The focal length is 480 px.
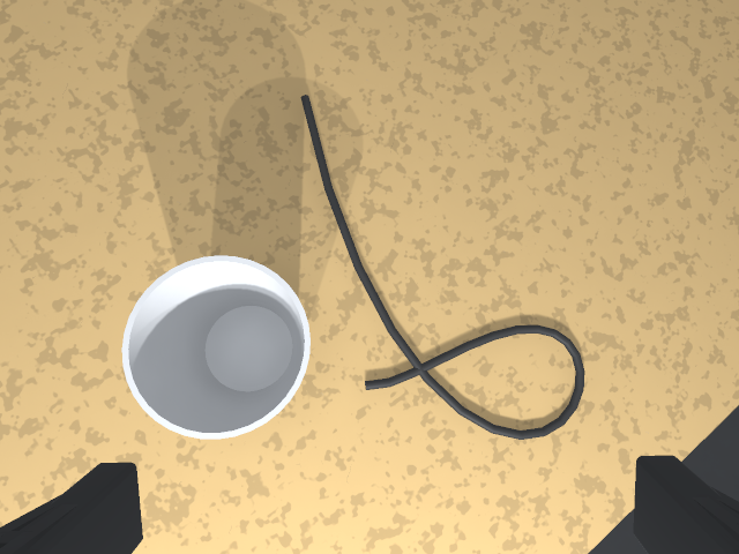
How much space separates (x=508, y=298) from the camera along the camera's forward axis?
0.353 metres

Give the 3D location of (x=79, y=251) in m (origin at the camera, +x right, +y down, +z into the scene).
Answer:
(-0.197, -0.018, 0.339)

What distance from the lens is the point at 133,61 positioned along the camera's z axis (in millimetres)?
364

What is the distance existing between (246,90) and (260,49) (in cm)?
3.6

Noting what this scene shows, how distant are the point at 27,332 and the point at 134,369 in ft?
0.453

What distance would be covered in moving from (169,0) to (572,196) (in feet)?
1.121

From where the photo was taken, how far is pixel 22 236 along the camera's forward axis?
0.338 meters

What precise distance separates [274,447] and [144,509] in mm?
87

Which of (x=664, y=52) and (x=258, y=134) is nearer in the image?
(x=258, y=134)

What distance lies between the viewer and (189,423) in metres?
0.247

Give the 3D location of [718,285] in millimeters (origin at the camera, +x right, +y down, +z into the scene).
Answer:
(273, 7, 366)

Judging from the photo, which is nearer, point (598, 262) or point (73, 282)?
point (73, 282)

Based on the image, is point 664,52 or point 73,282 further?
point 664,52

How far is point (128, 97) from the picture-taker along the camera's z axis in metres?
0.359

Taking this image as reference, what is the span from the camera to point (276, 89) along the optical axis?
0.368 meters

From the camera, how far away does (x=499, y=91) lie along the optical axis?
38.0cm

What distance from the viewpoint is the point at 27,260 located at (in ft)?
1.101
